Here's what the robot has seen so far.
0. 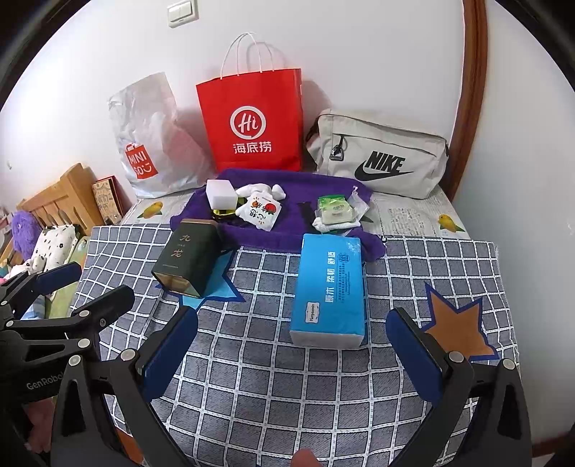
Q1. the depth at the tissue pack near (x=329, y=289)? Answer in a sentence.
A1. The distance between the lens and the tissue pack near (x=329, y=289) is 265 mm.

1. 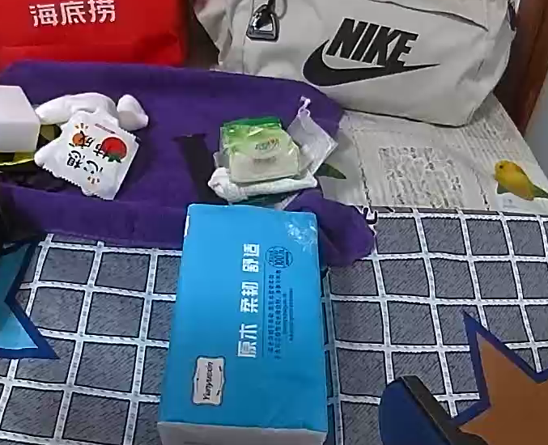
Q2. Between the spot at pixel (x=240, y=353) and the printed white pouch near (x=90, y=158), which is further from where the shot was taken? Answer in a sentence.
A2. In this photo, of the printed white pouch near (x=90, y=158) and the spot at pixel (x=240, y=353), the more distant one is the printed white pouch near (x=90, y=158).

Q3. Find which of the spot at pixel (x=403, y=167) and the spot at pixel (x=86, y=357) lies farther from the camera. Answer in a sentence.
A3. Of the spot at pixel (x=403, y=167) and the spot at pixel (x=86, y=357), the one sitting further away is the spot at pixel (x=403, y=167).

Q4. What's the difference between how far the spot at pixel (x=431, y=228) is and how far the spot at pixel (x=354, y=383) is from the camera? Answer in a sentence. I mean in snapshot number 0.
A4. The depth of the spot at pixel (x=431, y=228) exceeds that of the spot at pixel (x=354, y=383) by 176 mm.

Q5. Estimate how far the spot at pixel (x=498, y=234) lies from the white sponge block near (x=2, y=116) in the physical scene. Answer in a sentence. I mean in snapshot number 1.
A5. Measured in 3D, the distance from the white sponge block near (x=2, y=116) to the spot at pixel (x=498, y=234) is 435 mm.

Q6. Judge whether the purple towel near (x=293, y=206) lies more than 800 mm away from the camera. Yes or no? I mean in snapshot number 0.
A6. No

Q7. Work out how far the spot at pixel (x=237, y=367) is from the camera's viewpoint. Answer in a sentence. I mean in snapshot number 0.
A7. From where the picture was taken, the spot at pixel (x=237, y=367) is about 254 mm away.

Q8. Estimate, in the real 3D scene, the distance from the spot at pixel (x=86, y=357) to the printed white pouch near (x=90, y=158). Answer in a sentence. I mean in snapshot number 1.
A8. Going straight from the spot at pixel (x=86, y=357) to the printed white pouch near (x=90, y=158) covers 168 mm.

